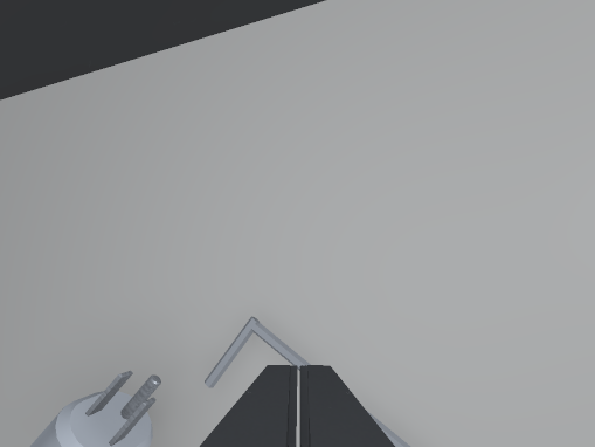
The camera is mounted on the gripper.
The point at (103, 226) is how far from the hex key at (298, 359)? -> 10.8 cm
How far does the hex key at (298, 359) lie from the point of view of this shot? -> 12.5 cm
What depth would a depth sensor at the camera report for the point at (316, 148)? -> 14.7 cm
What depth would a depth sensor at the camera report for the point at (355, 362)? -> 12.6 cm
